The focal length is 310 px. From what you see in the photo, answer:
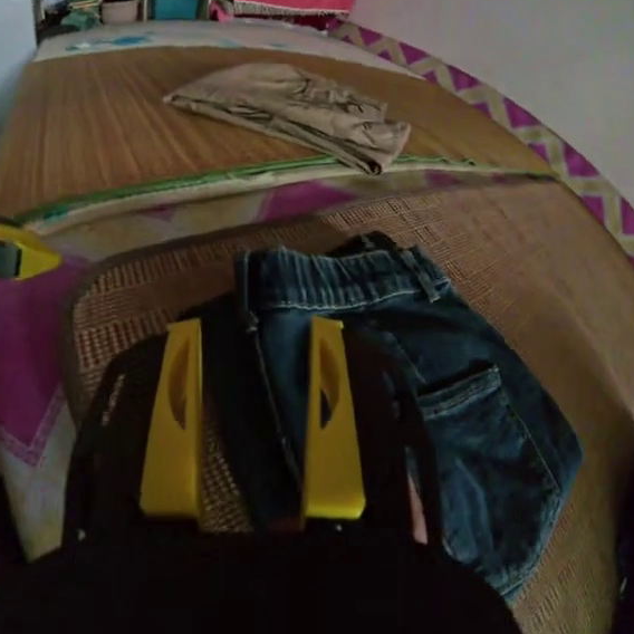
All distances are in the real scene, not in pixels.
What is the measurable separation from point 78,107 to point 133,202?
44.0cm

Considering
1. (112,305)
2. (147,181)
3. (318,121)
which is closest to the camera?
(112,305)

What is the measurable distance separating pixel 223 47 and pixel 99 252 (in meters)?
1.238

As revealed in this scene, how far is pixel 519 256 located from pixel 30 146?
969 mm

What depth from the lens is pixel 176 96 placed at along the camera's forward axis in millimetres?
527

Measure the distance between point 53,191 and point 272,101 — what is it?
437 mm

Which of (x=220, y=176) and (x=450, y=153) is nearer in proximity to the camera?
(x=220, y=176)

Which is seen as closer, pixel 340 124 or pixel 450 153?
pixel 340 124

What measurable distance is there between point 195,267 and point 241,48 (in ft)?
4.186

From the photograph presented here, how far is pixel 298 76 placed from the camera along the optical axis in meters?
0.650

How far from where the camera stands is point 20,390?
0.658ft

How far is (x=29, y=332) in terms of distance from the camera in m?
0.229

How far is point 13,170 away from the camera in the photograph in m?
0.330

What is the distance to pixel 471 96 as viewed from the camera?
152.0 cm

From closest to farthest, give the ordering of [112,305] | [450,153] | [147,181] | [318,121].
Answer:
[112,305], [147,181], [318,121], [450,153]

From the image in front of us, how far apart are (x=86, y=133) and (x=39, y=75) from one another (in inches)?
27.26

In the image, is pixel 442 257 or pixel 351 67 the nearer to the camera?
pixel 442 257

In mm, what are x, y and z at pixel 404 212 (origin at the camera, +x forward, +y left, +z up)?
(516, -151, 173)

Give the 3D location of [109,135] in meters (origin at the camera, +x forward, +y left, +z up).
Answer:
(0.432, 0.354, 0.332)

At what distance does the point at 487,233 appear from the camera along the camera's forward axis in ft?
1.911

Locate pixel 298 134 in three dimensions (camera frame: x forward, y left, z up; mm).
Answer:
(524, 23, 329)

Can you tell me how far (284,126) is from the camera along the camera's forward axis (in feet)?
1.719

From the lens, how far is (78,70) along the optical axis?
632 mm
